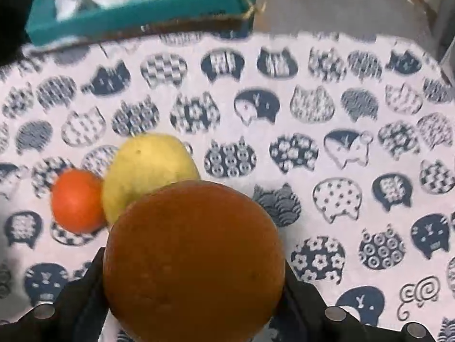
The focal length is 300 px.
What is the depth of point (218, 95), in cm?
24.6
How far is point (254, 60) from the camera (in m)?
0.246
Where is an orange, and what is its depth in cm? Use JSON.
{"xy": [75, 196], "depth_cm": 18.3}
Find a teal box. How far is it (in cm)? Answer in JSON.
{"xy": [91, 22], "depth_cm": 36.0}
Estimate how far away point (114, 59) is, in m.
0.257
